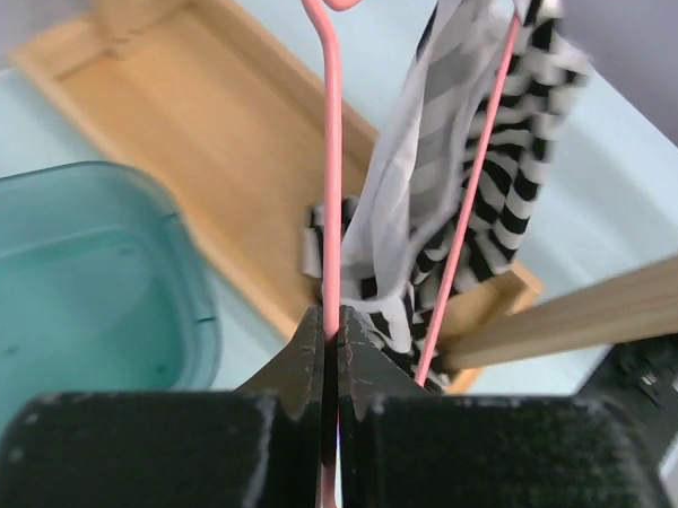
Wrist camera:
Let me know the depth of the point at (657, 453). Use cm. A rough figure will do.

49 cm.

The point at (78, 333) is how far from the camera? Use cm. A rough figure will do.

42 cm.

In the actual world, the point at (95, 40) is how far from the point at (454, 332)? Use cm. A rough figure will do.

52 cm.

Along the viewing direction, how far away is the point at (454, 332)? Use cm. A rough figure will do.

49 cm.

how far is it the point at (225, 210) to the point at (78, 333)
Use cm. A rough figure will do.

19 cm.

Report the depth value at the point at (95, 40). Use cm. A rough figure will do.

49 cm.

